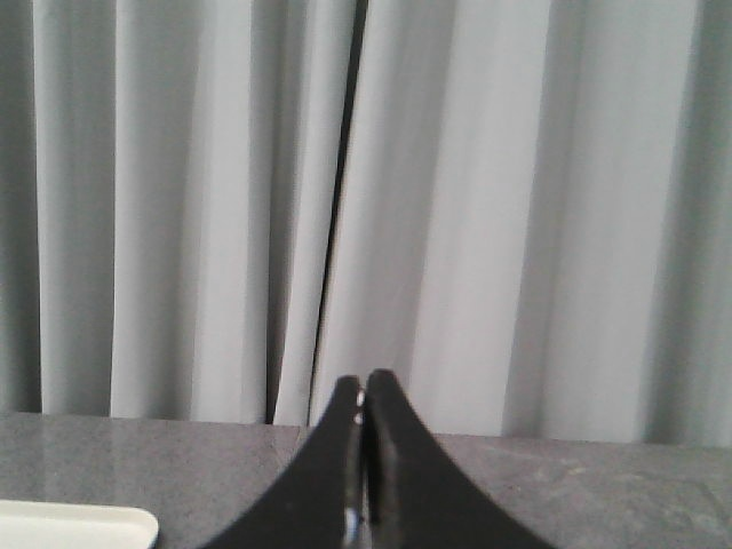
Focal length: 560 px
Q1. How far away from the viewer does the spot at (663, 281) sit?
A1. Roughly 66.6 cm.

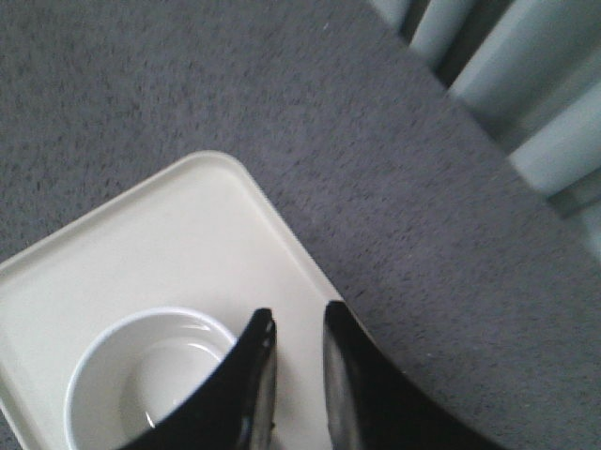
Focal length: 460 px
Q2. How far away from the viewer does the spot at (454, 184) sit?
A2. Roughly 40.6 cm.

